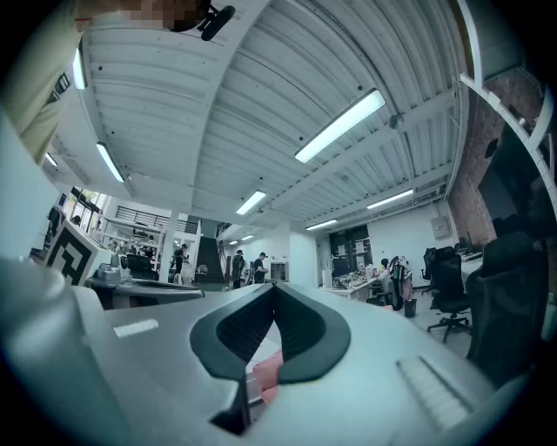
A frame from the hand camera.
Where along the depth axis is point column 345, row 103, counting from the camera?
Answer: approximately 119.3 centimeters
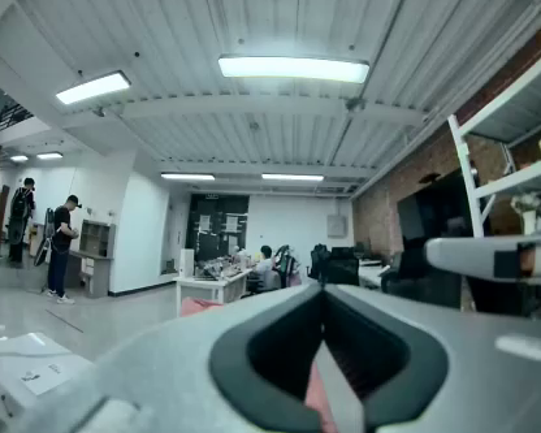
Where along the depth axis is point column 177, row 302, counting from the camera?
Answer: approximately 219.0 centimeters
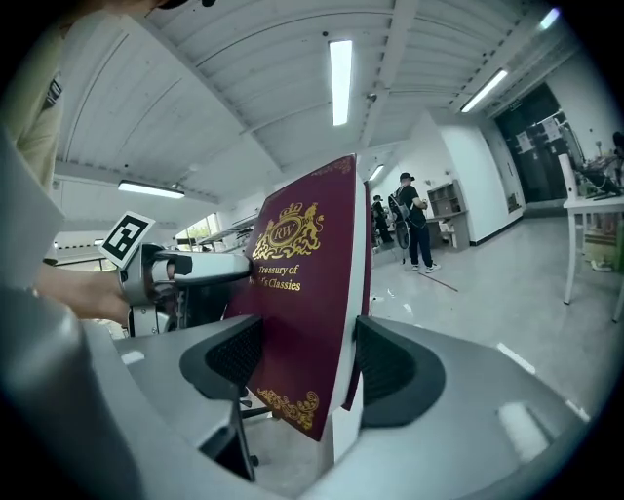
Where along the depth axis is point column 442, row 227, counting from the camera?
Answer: approximately 251.0 centimeters
